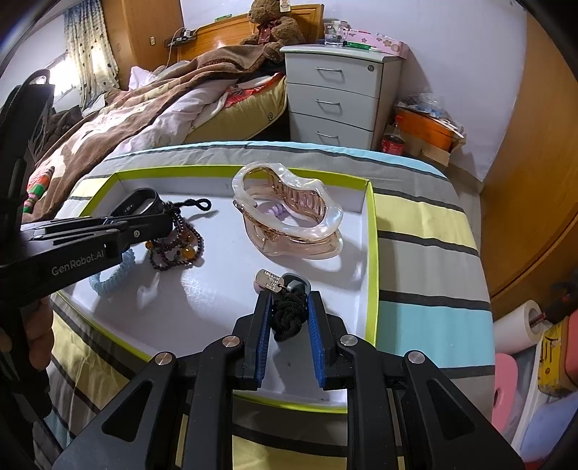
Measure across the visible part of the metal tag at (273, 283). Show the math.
Actual size: about 1.7 cm
Endpoints: (256, 275), (283, 288)
Apparent size = sqrt((283 - 256)^2 + (288 - 275)^2) = 30 px
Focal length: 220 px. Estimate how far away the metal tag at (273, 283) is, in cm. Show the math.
Depth = focal length * actual size / apparent size = 220 * 1.7 / 30 = 12.5 cm
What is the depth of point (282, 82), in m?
0.769
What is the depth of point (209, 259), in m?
0.157
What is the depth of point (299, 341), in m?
0.121
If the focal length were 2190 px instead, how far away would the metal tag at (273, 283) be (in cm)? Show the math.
Depth = focal length * actual size / apparent size = 2190 * 1.7 / 30 = 124.1 cm
